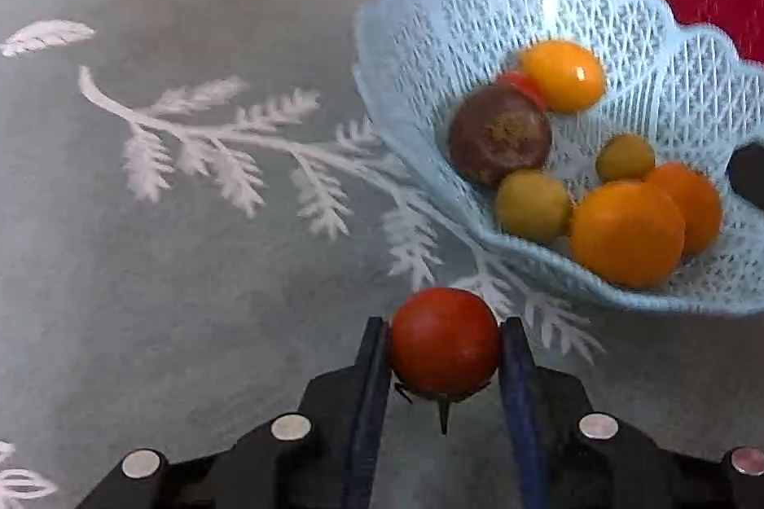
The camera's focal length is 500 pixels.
- Of the tomato located at column 444, row 341 and the basket located at column 446, row 34, which lies nearer to the camera? Answer in a sentence.
- Weighing the tomato located at column 444, row 341 against the basket located at column 446, row 34 for camera distance, the nearer is the tomato.
- Do you know how wide the tomato located at column 444, row 341 is (cm)? A rough figure will do. Answer in a sentence.
- Side to side, the width of the tomato located at column 444, row 341 is about 3 centimetres.
- What depth does the camera see the table located at column 120, row 311 at (cm)? A rough figure will do. Answer in a sentence.
- From where the picture was taken, the table located at column 120, row 311 is about 14 centimetres away.
